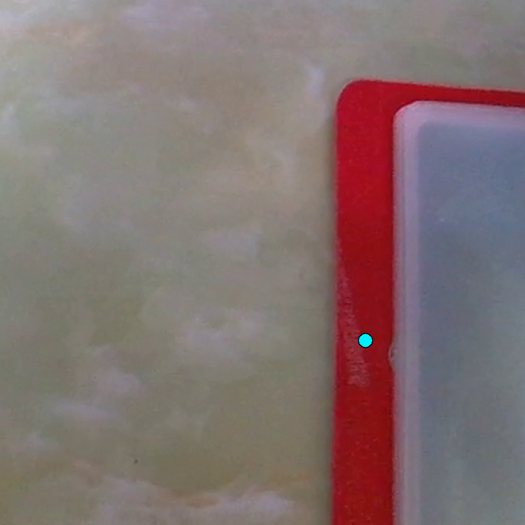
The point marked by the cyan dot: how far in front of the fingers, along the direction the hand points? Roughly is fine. 2cm
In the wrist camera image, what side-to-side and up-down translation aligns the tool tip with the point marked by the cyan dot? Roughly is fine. 2cm right / 0cm up
